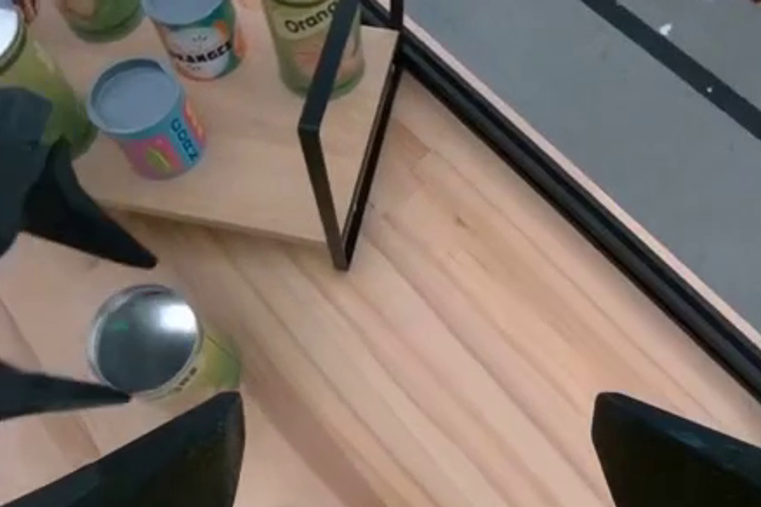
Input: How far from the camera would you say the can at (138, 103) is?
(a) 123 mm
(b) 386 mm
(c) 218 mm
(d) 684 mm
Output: b
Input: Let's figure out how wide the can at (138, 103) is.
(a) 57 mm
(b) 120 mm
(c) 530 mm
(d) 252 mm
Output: a
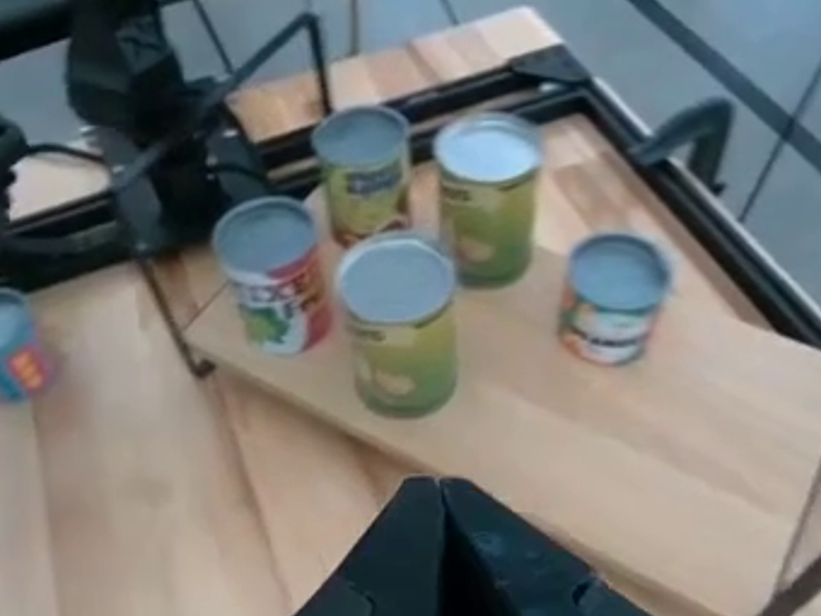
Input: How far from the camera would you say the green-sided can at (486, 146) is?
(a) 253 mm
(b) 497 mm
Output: b
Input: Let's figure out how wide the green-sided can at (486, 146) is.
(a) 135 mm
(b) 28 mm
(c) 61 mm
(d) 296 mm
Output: c
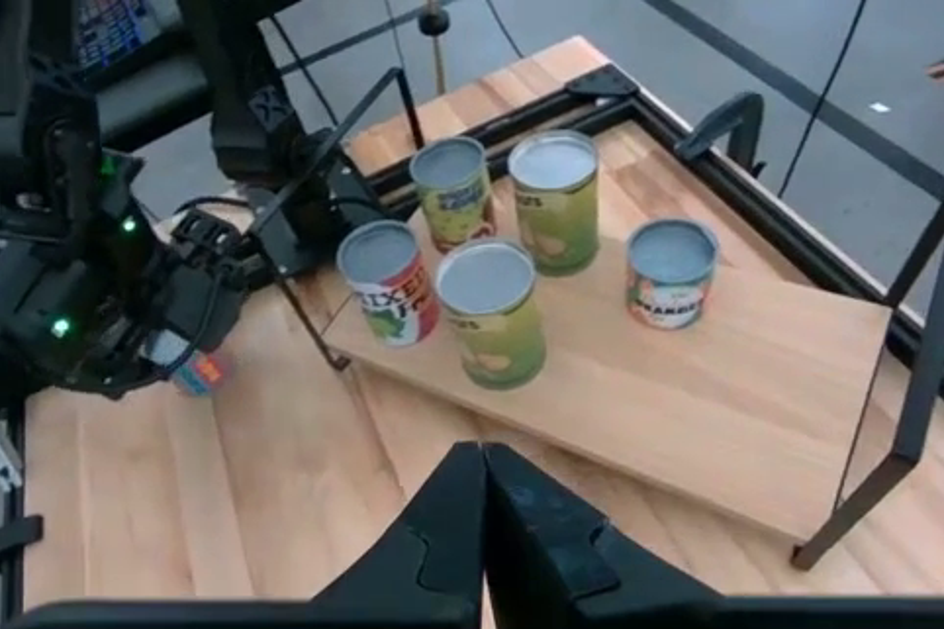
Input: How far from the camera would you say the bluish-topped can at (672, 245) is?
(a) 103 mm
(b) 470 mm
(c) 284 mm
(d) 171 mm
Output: b
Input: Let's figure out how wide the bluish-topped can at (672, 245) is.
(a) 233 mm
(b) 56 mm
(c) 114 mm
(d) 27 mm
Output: b
